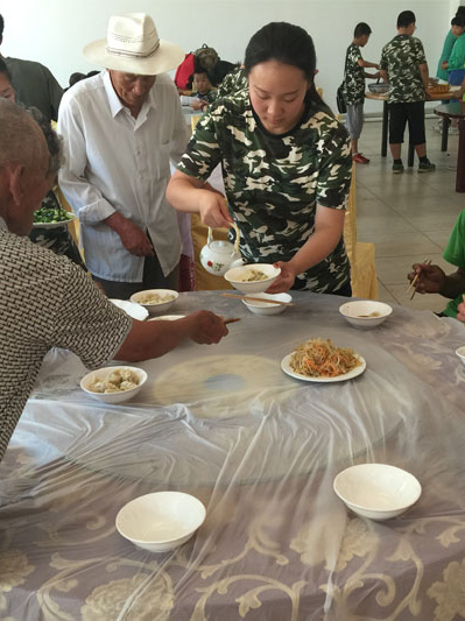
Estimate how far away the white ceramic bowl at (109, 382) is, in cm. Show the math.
Opposite edges: (79, 385), (147, 376)
True span ≈ 16.6 cm
Span in the image = sqrt((147 - 79)^2 + (385 - 376)^2) = 69 px
Focal length ≈ 690 px
Distance = focal length * true span / span in the image = 690 * 16.6 / 69 = 166.0 cm
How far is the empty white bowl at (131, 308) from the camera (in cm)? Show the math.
Opposite edges: (109, 300), (148, 315)
True span ≈ 13.1 cm
Span in the image = sqrt((148 - 109)^2 + (315 - 300)^2) = 42 px
Distance = focal length * true span / span in the image = 690 * 13.1 / 42 = 215.2 cm
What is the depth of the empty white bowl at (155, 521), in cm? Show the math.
Opposite edges: (114, 524), (206, 516)
True span ≈ 15.9 cm
Span in the image = sqrt((206 - 114)^2 + (524 - 516)^2) = 92 px
Distance = focal length * true span / span in the image = 690 * 15.9 / 92 = 119.2 cm
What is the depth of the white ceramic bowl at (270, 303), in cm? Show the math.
Opposite edges: (241, 301), (292, 301)
True span ≈ 15.7 cm
Span in the image = 292 - 241 = 51 px
Distance = focal length * true span / span in the image = 690 * 15.7 / 51 = 212.4 cm
